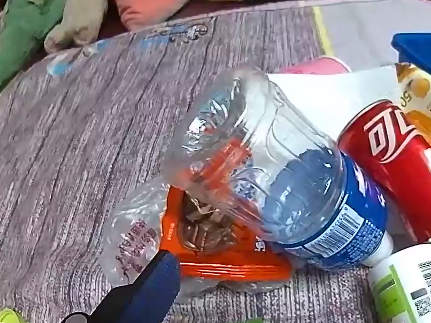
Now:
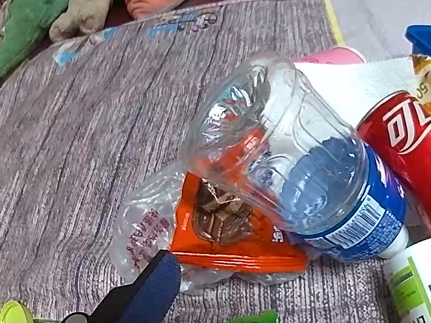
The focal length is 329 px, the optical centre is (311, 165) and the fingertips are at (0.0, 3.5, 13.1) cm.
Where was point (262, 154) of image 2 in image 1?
[240, 166]
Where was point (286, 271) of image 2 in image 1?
[270, 280]
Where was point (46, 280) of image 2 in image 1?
[39, 289]
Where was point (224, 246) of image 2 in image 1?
[209, 256]
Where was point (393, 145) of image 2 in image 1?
[375, 154]
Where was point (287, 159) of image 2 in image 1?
[263, 171]
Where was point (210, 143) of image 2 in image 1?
[190, 155]
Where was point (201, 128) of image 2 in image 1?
[182, 141]
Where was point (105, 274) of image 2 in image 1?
[96, 283]
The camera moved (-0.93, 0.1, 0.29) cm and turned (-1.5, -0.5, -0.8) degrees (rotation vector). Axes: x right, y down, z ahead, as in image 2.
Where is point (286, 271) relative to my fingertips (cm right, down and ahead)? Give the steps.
In image 1: (270, 280)
Lens distortion: too large to triangulate
Depth ≈ 19.2 cm
Right of the camera ≈ -1.5 cm
Down from the camera ≈ 6.4 cm
From the fingertips = (right, down, depth) - fingertips = (-1.5, 6.4, 19.2) - (0.0, 3.5, 13.1) = (-1.5, 2.9, 6.1) cm
Between the fingers? no
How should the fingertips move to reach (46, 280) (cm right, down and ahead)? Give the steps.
In image 1: (39, 289)
Lens distortion: too large to triangulate
Depth ≈ 20.1 cm
Right of the camera ≈ -22.8 cm
Down from the camera ≈ 9.9 cm
From the fingertips = (right, down, depth) - fingertips = (-22.8, 9.9, 20.1) - (0.0, 3.5, 13.1) = (-22.8, 6.4, 7.0) cm
Between the fingers? no
